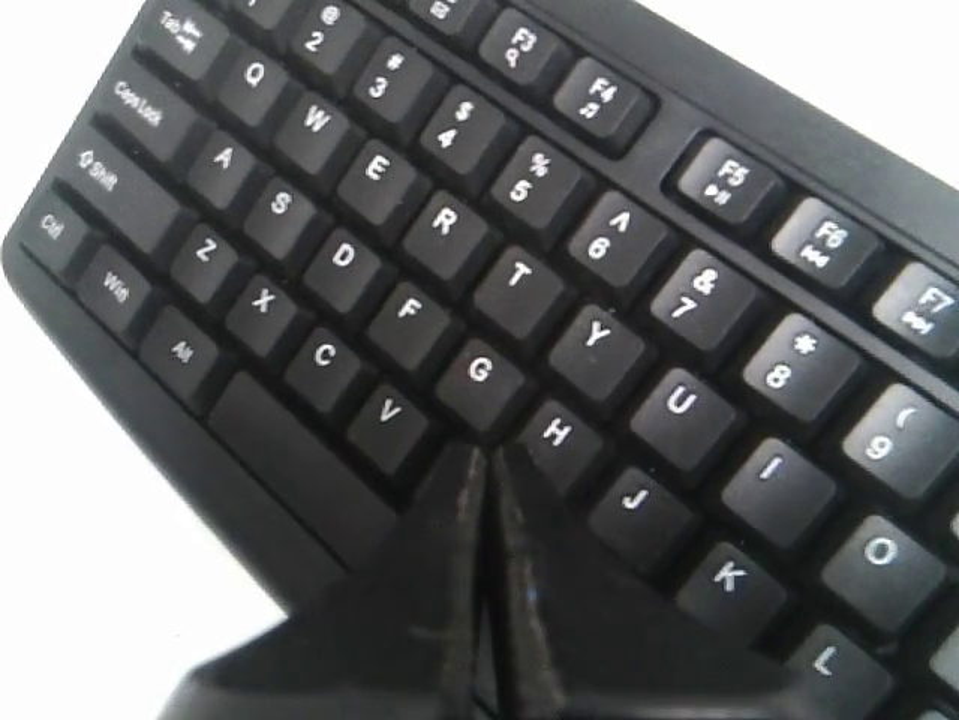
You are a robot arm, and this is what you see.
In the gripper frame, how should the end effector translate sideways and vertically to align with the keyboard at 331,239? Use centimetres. You'd move 3.2 cm to the left and 3.7 cm up.
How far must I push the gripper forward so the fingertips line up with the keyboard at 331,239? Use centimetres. Approximately 5.3 cm.
